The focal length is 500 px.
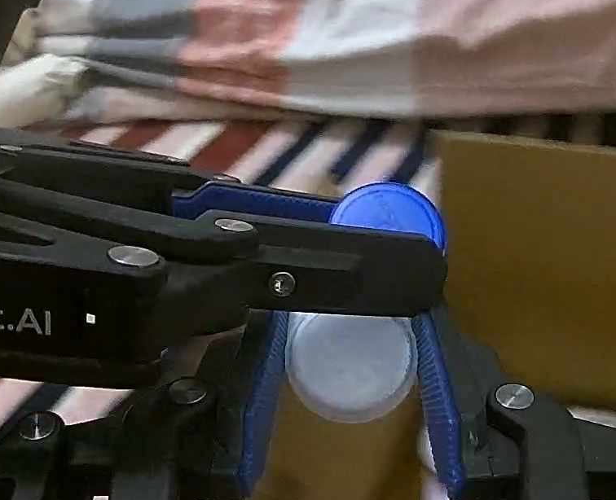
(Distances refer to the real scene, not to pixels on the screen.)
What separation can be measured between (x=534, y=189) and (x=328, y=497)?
15.4 centimetres

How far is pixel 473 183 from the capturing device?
21.1 cm

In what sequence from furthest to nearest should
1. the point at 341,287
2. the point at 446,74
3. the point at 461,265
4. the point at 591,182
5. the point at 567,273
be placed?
the point at 446,74, the point at 461,265, the point at 567,273, the point at 591,182, the point at 341,287

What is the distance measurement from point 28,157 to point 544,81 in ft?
1.49

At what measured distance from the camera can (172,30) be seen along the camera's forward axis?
617 mm

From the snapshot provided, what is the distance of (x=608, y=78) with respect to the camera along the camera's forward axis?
388mm

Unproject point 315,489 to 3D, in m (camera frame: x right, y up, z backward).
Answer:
(0.002, -0.092, -0.177)

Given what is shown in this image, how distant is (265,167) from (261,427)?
47.9cm

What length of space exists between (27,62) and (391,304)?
32.20 inches

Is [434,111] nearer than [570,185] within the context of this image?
No

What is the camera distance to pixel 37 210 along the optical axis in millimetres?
74

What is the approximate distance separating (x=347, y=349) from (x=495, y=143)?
128 mm

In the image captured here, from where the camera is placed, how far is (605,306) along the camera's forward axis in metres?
0.20

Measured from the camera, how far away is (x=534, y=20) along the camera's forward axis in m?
0.40

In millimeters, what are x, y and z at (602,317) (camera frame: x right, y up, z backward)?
(137, -36, -207)

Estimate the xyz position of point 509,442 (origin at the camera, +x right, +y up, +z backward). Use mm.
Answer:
(31, -32, -72)

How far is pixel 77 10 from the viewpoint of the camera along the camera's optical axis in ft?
2.21

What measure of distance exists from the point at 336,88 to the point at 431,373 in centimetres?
49.3

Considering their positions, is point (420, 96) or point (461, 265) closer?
point (461, 265)

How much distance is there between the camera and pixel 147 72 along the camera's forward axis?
0.64 metres

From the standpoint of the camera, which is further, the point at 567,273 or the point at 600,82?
the point at 600,82

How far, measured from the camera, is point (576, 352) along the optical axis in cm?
22.6

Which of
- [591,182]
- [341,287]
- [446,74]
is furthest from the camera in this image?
[446,74]
